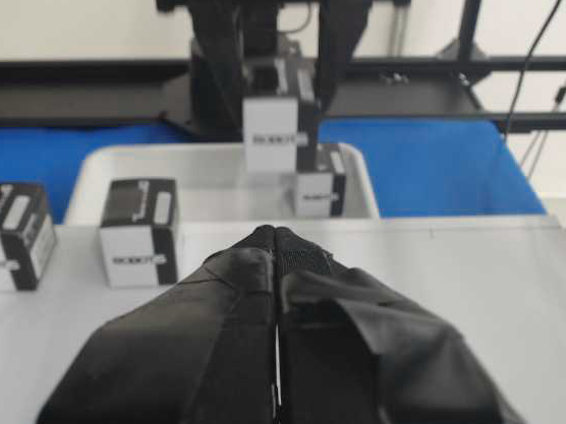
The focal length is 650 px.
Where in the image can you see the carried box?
(272, 123)

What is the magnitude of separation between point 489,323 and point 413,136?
0.375 m

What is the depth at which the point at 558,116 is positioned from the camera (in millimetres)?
814

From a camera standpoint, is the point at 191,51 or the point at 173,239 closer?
the point at 173,239

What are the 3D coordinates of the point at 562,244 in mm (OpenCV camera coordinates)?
(219, 26, 506)

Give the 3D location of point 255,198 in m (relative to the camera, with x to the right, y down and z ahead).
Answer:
(-0.029, -0.014, 0.670)

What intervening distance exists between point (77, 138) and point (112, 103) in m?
0.093

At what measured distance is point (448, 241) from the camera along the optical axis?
0.507m

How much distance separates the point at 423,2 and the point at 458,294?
1.269 meters

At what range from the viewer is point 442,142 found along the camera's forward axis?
2.502 feet

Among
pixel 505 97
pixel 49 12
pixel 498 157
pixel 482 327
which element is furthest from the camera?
pixel 505 97

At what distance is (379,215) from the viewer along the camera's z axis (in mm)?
612

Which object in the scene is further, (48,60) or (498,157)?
(48,60)

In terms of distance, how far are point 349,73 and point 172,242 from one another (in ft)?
1.811

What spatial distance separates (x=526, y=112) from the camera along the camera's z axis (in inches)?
32.10

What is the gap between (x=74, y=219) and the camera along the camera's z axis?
0.586m

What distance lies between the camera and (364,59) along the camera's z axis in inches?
36.56

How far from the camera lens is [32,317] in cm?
43.8
